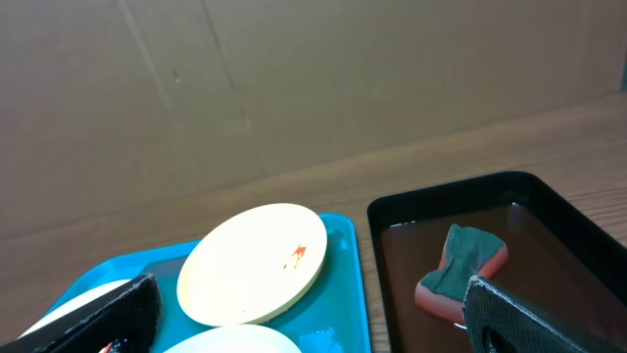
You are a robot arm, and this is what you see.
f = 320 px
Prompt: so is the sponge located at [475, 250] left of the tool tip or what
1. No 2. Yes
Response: 1.

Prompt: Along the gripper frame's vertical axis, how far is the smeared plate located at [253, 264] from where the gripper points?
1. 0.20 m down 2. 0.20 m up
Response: 1.

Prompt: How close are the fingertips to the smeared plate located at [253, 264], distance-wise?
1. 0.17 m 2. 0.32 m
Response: 2.

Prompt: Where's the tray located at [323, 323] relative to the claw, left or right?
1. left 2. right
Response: 2.

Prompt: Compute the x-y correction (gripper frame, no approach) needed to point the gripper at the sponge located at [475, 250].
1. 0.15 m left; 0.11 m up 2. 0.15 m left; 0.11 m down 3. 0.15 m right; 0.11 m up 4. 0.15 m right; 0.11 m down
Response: 4.

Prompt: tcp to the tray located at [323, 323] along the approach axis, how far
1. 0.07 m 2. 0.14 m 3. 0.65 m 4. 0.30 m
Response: 2.

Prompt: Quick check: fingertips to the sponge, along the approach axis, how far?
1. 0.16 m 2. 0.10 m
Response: 1.

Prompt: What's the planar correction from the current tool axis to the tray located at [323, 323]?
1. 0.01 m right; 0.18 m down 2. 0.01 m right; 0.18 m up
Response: 1.

